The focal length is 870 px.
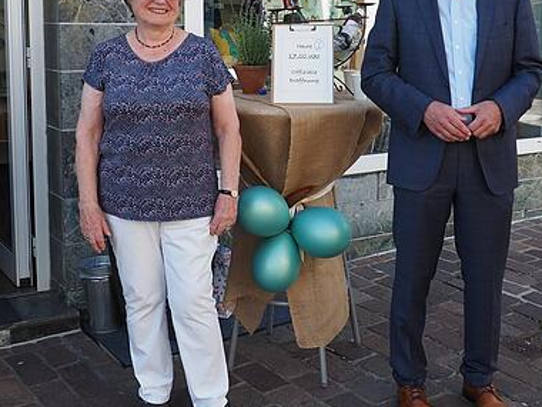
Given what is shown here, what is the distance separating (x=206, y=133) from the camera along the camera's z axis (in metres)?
3.19

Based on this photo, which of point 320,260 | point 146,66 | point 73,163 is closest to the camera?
point 146,66

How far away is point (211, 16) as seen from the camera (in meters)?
4.96

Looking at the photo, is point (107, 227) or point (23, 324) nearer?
point (107, 227)

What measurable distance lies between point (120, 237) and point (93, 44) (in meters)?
1.56

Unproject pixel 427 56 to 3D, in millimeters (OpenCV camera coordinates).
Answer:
(577, -544, 3171)

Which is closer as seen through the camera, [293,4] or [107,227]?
[107,227]

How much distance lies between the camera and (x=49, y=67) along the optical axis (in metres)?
4.53

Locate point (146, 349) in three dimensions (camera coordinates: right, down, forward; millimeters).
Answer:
(-466, 547, 3387)

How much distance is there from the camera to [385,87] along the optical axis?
3201 millimetres

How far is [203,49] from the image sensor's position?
316 cm

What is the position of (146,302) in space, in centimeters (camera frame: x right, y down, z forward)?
(-45, 36, 329)

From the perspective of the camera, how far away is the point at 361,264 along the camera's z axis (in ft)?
18.1

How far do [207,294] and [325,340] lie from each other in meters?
0.71

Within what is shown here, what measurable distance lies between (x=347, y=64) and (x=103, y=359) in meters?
2.23

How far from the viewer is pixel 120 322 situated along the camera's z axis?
442 cm

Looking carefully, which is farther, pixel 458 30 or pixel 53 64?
pixel 53 64

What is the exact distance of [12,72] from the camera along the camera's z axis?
15.3 feet

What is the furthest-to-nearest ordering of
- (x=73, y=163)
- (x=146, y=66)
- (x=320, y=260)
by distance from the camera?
1. (x=73, y=163)
2. (x=320, y=260)
3. (x=146, y=66)

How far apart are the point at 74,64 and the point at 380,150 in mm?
2165

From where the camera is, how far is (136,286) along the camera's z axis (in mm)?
3271

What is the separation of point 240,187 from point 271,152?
0.63 metres

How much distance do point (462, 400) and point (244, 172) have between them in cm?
131
